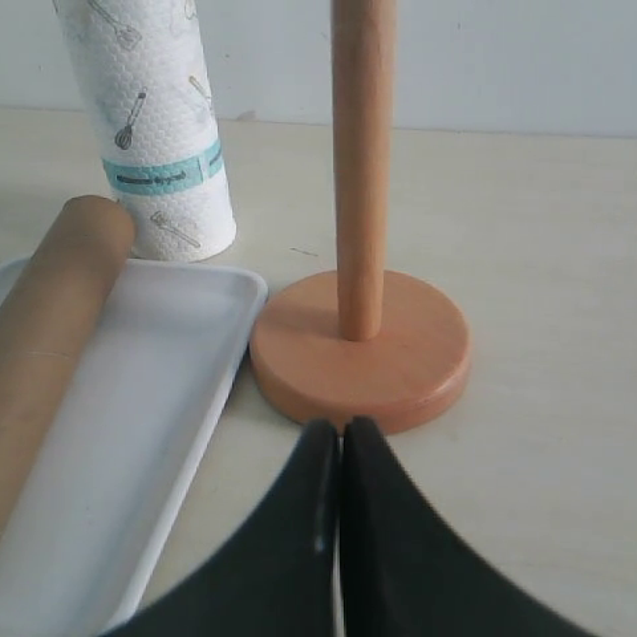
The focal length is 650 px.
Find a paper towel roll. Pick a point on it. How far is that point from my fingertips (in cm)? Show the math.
Where the fingertips would meet: at (342, 464), depth ≈ 12.0 cm
Paper towel roll: at (157, 121), depth ≈ 40.7 cm
Forward = object depth - fingertip depth = 40.7 - 12.0 = 28.7 cm
Right of the fingertips ≈ -11.6 cm
Down from the fingertips ≈ -13.7 cm
Total distance = √(forward² + right² + down²) = √(28.7² + (-11.6)² + (-13.7)²) = 33.9 cm
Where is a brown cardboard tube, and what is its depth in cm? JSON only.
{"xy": [16, 364], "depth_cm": 31.8}
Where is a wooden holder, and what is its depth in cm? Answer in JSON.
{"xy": [362, 332], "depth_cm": 36.3}
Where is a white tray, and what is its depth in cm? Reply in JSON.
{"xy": [149, 400], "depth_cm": 36.1}
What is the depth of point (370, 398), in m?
0.33
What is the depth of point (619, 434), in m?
0.34
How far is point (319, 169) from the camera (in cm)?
59.8
